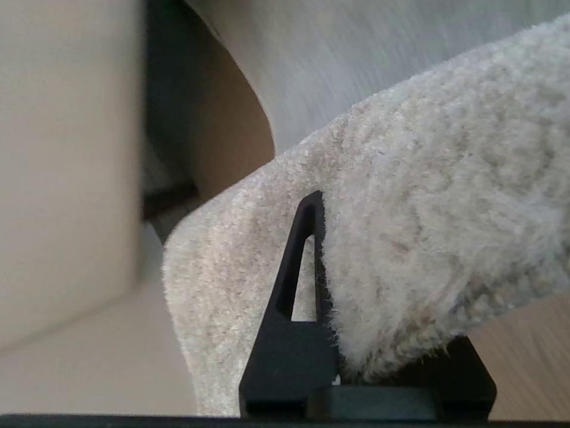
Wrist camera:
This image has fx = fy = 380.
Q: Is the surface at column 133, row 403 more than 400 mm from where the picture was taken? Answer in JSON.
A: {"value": true}
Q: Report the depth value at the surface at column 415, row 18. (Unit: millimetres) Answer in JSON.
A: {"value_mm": 240}
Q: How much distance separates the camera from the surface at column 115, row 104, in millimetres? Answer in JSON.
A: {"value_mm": 318}
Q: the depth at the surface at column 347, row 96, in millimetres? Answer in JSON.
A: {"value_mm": 310}
